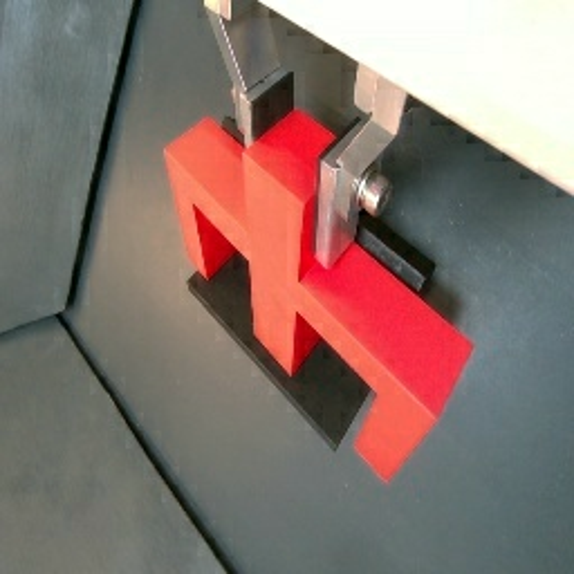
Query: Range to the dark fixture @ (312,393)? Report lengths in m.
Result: 0.198 metres.
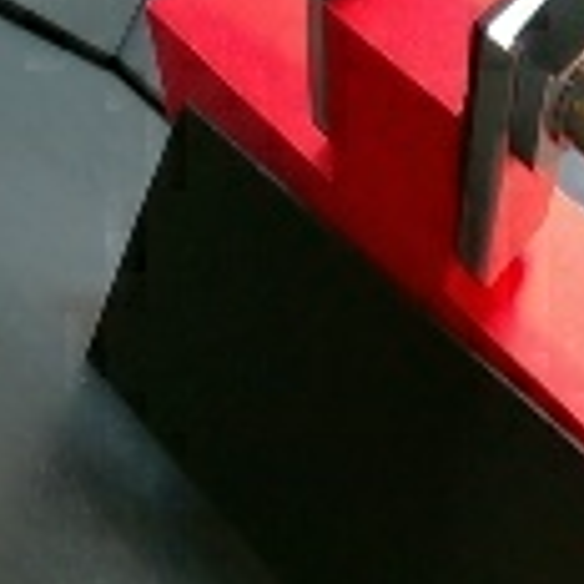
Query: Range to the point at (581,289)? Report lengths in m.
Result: 0.143 metres.
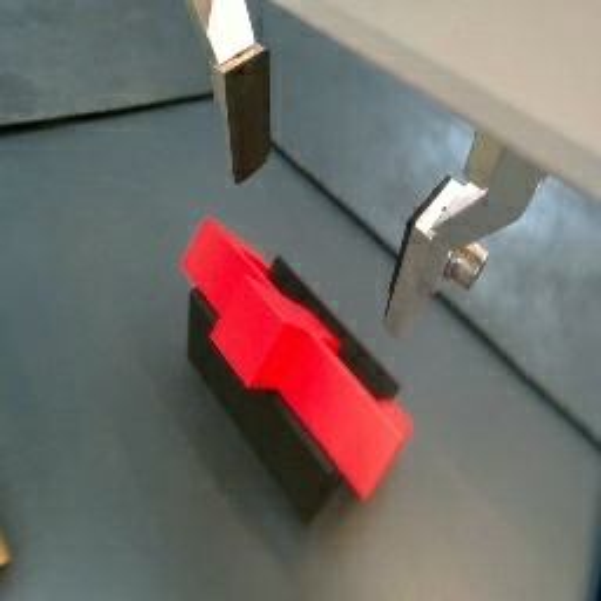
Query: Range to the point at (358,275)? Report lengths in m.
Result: 0.366 metres.
